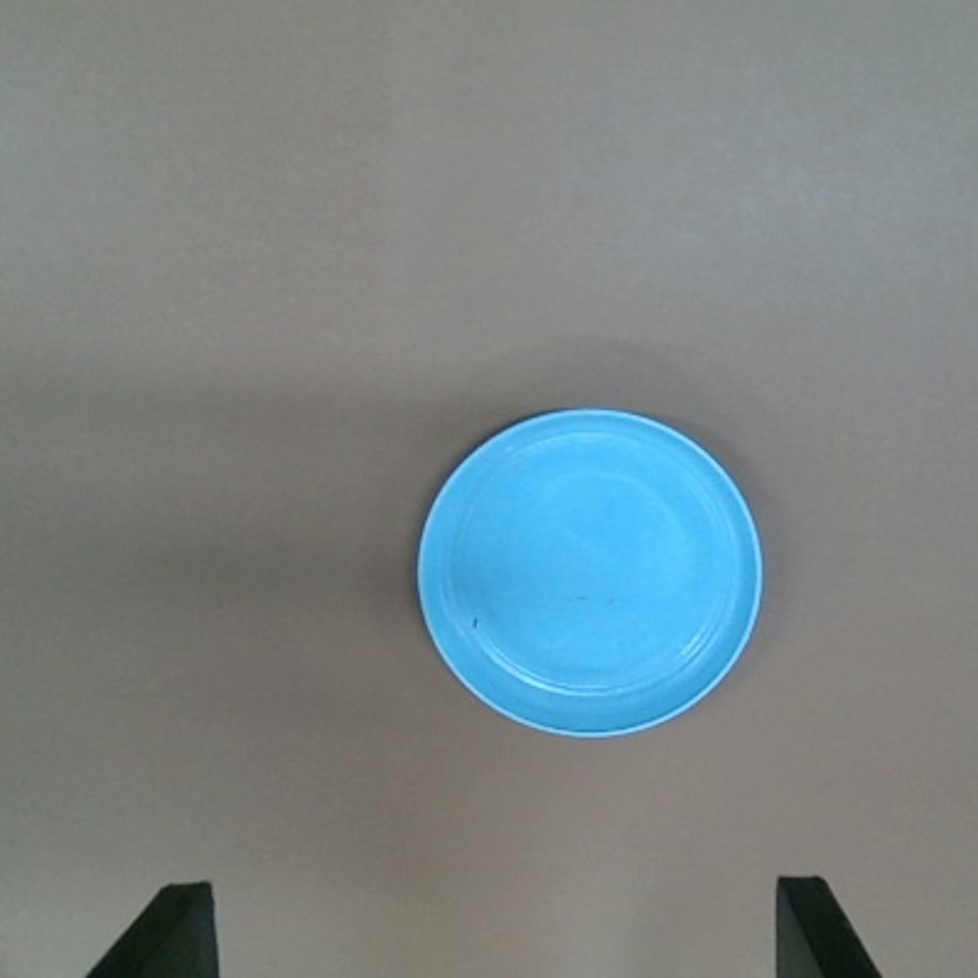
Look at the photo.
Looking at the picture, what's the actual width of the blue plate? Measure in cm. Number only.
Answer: 19.6
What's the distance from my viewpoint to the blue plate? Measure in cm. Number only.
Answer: 56.7
